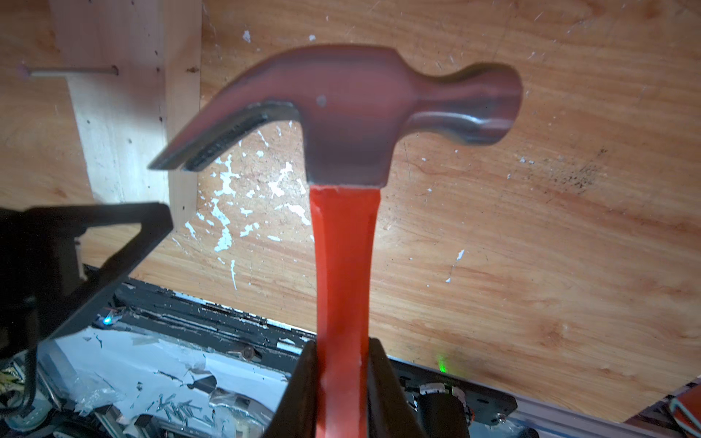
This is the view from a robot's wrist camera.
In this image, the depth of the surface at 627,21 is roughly 149 mm.
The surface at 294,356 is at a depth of 389 mm.
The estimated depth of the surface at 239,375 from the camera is 448 mm.
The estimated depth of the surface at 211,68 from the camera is 203 mm.
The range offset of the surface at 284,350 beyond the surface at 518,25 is 229 mm.
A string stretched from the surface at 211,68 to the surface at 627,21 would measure 288 mm.
